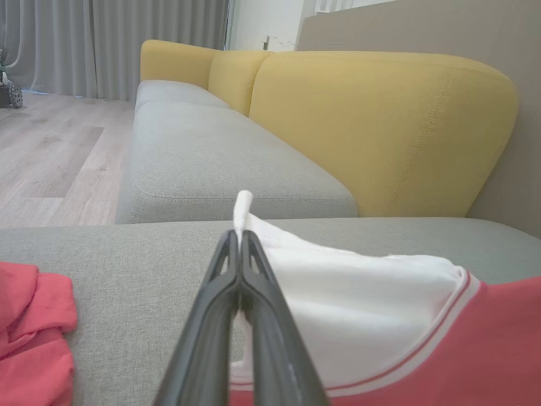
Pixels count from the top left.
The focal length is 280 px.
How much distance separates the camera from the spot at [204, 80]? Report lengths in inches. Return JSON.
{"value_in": 99.7}
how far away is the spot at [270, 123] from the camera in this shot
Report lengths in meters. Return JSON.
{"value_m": 1.292}
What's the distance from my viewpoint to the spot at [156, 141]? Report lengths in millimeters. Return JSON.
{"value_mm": 727}
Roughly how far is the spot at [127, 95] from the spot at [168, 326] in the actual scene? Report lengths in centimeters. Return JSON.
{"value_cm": 362.2}
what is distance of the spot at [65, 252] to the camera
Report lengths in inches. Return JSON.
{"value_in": 10.5}
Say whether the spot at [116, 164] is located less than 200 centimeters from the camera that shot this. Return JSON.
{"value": true}
